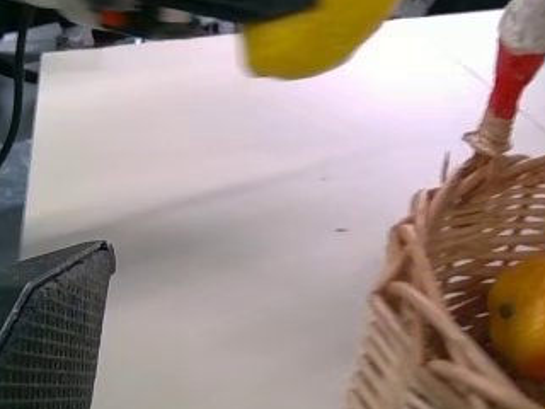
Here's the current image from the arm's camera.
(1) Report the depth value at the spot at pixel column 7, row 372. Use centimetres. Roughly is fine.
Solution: The spot at pixel column 7, row 372 sits about 7 centimetres away.
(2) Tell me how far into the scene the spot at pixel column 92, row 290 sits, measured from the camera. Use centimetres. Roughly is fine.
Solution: Close to 9 centimetres.
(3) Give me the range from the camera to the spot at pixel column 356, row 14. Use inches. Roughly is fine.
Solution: Around 11 inches.
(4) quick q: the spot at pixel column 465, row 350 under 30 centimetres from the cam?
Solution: Yes.
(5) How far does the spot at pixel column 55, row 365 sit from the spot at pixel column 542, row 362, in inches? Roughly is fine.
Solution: The distance is about 9 inches.
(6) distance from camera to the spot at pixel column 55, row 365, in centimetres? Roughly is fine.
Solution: That's 8 centimetres.
